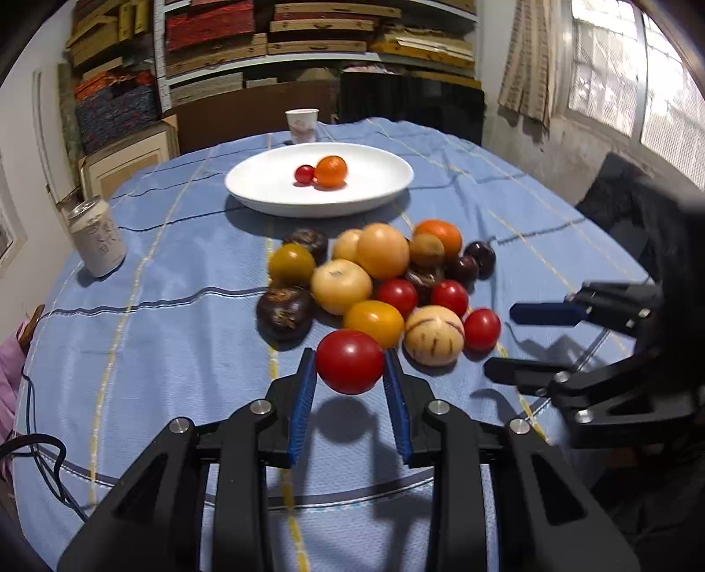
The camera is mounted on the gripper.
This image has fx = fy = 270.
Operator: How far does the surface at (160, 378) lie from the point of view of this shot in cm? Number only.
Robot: 15.3
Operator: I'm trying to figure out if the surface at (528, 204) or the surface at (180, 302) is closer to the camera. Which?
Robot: surface at (180, 302)
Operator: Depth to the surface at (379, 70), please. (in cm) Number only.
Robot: 115.3
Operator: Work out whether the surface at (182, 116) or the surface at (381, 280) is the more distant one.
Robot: surface at (182, 116)
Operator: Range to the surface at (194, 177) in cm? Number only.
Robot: 43.6
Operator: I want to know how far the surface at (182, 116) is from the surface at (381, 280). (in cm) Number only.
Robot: 144.0
